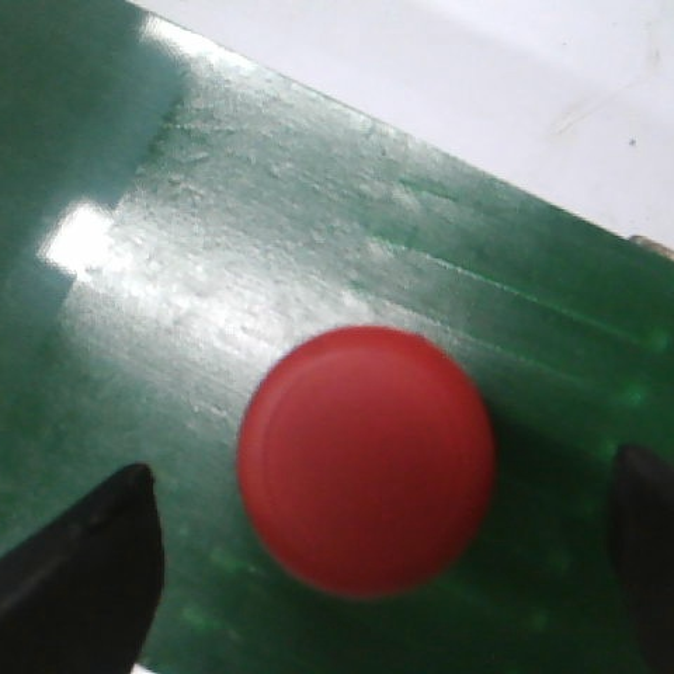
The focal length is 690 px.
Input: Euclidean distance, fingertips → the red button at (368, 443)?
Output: 12 millimeters
